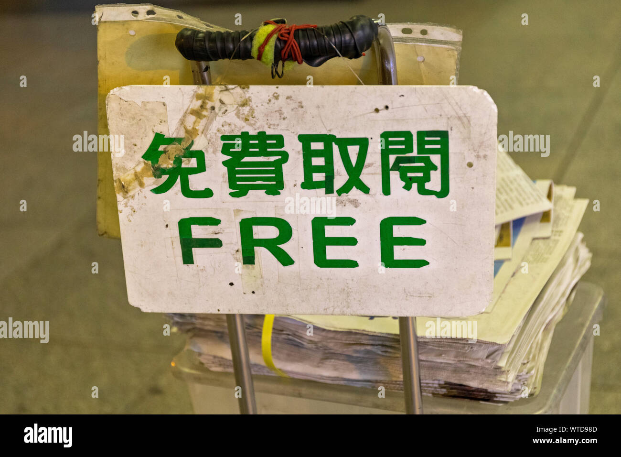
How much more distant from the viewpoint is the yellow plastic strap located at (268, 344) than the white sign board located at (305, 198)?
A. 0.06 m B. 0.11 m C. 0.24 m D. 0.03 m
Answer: C
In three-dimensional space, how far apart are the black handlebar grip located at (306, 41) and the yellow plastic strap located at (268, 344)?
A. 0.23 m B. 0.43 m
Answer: B
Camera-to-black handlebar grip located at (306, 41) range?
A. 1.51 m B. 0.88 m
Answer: B
